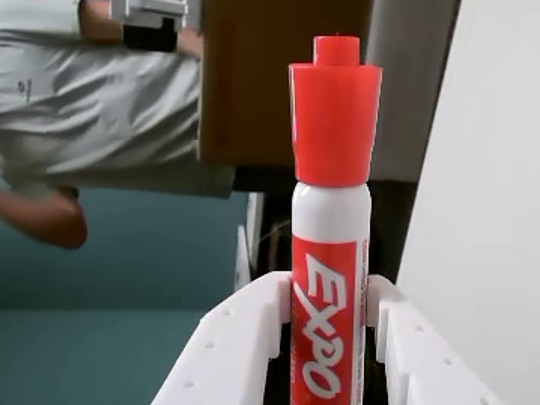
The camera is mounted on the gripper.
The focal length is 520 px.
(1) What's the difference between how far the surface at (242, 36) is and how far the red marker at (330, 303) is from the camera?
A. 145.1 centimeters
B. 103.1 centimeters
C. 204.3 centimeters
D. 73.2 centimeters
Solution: D
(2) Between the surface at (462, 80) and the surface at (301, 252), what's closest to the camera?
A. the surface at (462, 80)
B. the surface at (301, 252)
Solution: B
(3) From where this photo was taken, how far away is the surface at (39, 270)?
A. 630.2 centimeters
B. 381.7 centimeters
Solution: B
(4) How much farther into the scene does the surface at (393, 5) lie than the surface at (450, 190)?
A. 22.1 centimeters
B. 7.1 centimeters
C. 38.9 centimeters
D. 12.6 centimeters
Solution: C
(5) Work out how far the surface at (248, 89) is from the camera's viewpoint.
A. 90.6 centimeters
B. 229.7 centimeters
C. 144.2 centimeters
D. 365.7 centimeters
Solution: A
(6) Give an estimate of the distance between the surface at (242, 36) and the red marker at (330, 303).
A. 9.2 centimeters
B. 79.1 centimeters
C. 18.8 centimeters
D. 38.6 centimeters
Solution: B
